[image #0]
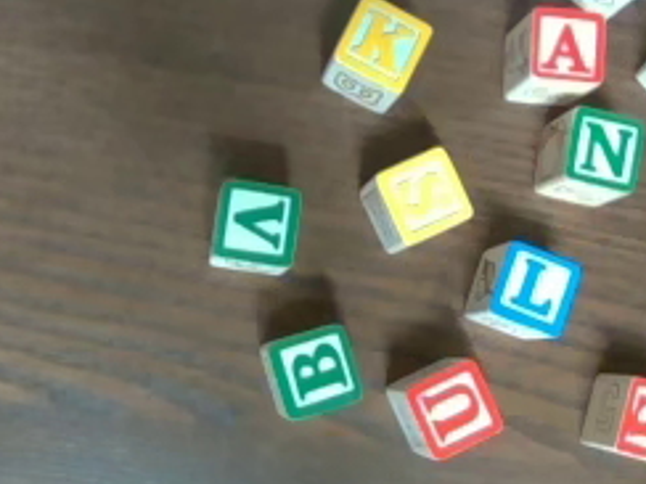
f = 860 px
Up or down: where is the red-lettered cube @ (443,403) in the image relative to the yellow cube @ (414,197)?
down
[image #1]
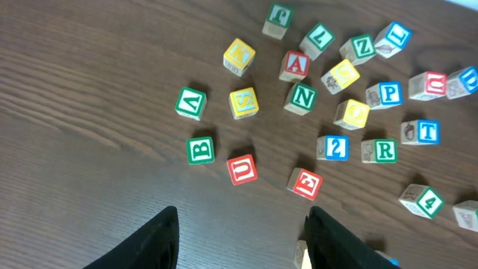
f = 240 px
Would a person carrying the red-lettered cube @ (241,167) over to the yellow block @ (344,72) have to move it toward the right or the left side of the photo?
right
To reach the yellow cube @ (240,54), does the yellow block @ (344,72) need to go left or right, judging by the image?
left
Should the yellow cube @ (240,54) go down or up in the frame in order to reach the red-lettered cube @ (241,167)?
down
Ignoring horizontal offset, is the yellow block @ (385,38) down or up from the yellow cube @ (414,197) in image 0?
up
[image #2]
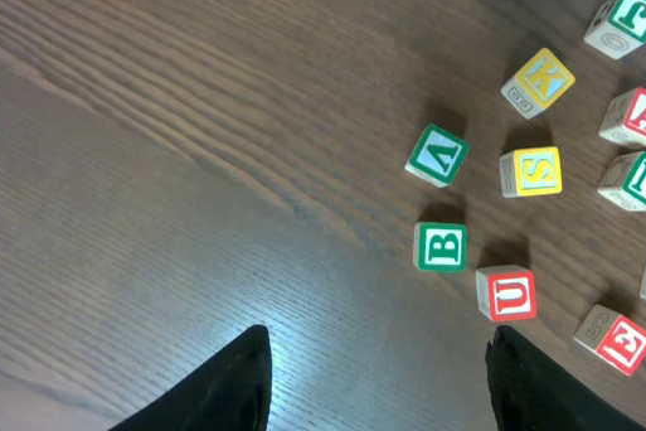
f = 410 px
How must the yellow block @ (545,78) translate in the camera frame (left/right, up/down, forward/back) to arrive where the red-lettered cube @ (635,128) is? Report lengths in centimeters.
6 right, 3 down, 0 forward
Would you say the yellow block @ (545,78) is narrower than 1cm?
No
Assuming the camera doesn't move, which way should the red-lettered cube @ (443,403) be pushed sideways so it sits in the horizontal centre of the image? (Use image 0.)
left
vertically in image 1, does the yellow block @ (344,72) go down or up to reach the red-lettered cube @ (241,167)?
down
